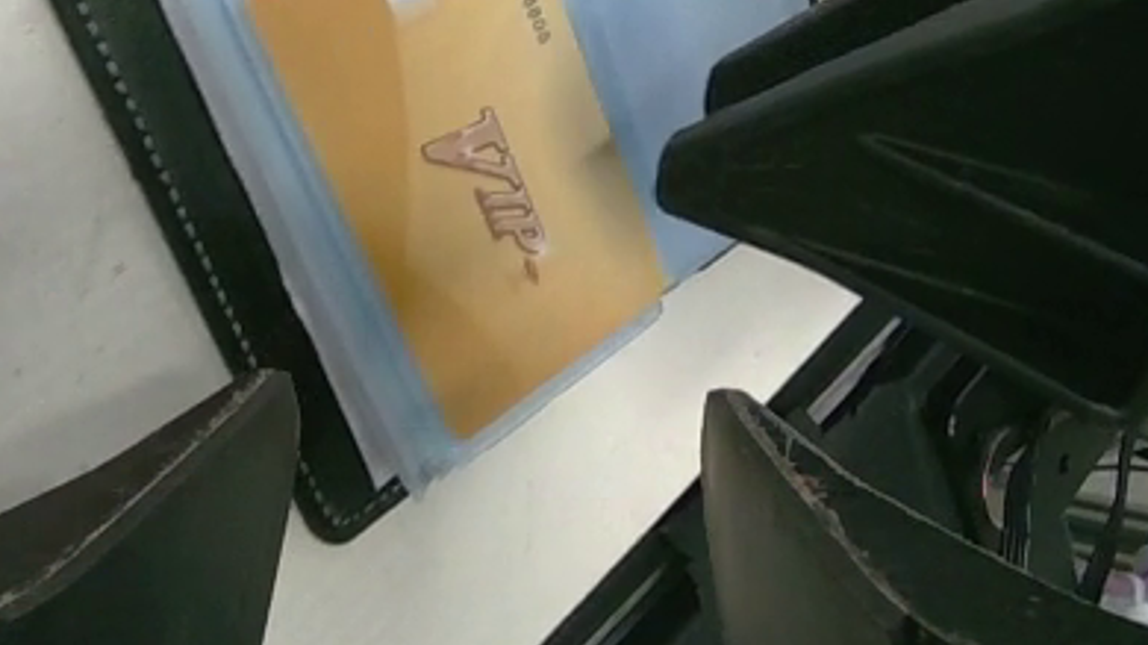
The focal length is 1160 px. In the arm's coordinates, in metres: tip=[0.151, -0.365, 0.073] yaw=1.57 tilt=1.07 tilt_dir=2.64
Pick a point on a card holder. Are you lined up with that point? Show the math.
Card holder: pixel (130, 48)
Going straight down, the gripper lands at: (306, 378)
Gap right in the image ~ -0.029 m
Gap up in the image ~ 0.050 m
Image right, in the arm's axes = (cos(yaw), sin(yaw)) = (cos(1.57), sin(1.57)) = (0.001, 1.000)
Image up, in the arm's axes = (-sin(yaw), cos(yaw)) = (-1.000, 0.001)
Move = gap right * image right + gap up * image up = -0.029 * (0.001, 1.000) + 0.050 * (-1.000, 0.001) = (-0.050, -0.029) m
Target = tip + move = (0.151, -0.365) + (-0.050, -0.029) = (0.101, -0.394) m
Length of the move = sqrt((-0.050)**2 + (-0.029)**2) = 0.058 m
Lined up (within 0.02 m)? 0.058 >= 0.02, so no
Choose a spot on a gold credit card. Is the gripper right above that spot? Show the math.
Gold credit card: pixel (425, 42)
Going straight down, the gripper lands at: (306, 378)
Gap right in the image ~ 0.017 m
Gap up in the image ~ 0.055 m
Image right, in the arm's axes = (cos(yaw), sin(yaw)) = (cos(1.57), sin(1.57)) = (0.001, 1.000)
Image up, in the arm's axes = (-sin(yaw), cos(yaw)) = (-1.000, 0.001)
Move = gap right * image right + gap up * image up = 0.017 * (0.001, 1.000) + 0.055 * (-1.000, 0.001) = (-0.055, 0.017) m
Target = tip + move = (0.151, -0.365) + (-0.055, 0.017) = (0.096, -0.348) m
Length of the move = sqrt((-0.055)**2 + 0.017**2) = 0.058 m
Lined up (within 0.02 m)? 0.058 >= 0.02, so no
